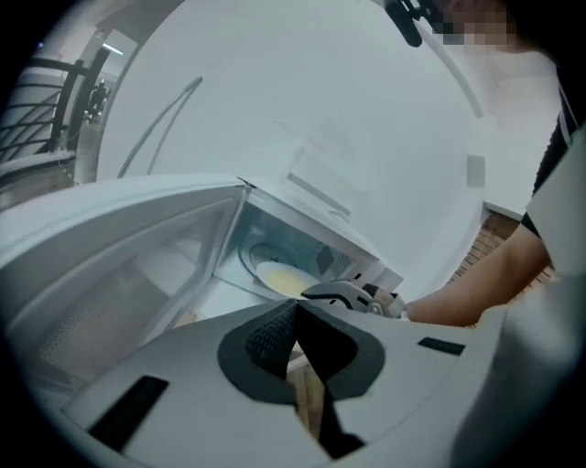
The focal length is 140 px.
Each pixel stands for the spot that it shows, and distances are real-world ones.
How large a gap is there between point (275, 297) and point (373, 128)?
0.730 meters

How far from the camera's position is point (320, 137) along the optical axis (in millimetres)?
472

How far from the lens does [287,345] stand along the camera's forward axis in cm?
8.6

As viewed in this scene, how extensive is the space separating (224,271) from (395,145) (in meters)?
0.808

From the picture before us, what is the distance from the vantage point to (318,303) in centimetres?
9.6

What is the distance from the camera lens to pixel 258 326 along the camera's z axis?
0.065 meters

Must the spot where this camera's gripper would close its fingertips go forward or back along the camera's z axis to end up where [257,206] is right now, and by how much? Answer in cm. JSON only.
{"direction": "forward", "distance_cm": 12.6}

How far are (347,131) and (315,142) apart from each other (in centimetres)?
14.4

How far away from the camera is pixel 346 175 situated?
52.8cm

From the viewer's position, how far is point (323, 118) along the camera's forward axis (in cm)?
44.3

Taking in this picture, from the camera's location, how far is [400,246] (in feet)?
2.196

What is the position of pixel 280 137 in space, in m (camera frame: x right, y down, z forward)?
(-0.053, -0.365, 0.467)

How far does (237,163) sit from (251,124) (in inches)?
6.36

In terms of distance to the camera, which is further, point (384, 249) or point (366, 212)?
point (384, 249)

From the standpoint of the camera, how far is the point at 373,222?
609mm

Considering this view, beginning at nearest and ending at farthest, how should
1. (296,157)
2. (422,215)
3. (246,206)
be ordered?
(246,206)
(296,157)
(422,215)

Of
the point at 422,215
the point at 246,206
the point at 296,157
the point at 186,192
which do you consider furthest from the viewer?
the point at 422,215

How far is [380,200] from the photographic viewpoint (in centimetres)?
57.2

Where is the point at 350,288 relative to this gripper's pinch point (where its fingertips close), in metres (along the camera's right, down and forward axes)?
(0.068, 0.023, 0.064)

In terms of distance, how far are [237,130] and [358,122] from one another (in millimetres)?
487

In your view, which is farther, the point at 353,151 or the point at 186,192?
the point at 353,151

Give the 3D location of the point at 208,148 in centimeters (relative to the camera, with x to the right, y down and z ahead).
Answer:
(-35.3, -34.5, 46.0)

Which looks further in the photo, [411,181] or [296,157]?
[411,181]

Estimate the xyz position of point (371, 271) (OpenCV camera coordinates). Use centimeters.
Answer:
(17.8, 9.2, 29.0)

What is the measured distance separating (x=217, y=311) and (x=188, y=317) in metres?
0.061

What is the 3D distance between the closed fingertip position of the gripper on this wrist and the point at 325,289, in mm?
98

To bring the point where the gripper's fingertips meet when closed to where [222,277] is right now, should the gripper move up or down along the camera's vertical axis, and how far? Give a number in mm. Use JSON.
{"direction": "down", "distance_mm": 56}
